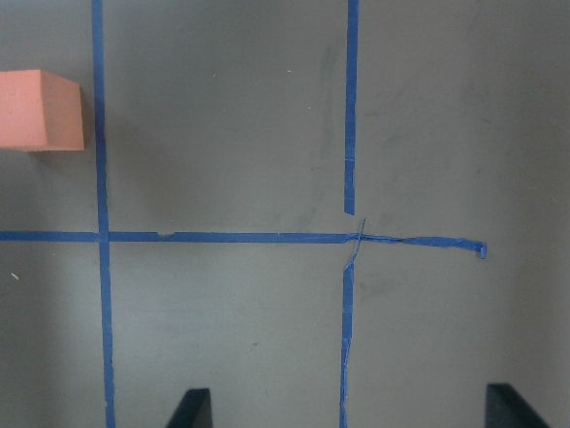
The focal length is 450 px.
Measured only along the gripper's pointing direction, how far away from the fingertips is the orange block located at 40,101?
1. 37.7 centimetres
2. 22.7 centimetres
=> 2
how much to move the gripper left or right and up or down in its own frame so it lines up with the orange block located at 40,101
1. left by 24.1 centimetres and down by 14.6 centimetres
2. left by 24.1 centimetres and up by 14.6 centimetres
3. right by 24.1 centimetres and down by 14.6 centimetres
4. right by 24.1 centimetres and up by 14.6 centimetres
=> 2
